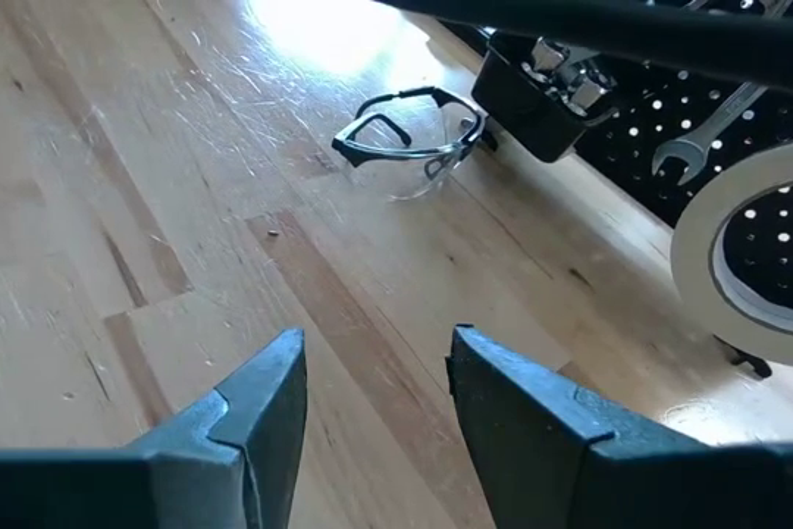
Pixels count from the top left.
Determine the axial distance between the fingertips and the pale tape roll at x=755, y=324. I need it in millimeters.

approximately 130 millimeters

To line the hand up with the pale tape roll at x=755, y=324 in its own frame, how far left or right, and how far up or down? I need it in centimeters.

right by 21.3 centimeters, down by 6.2 centimeters

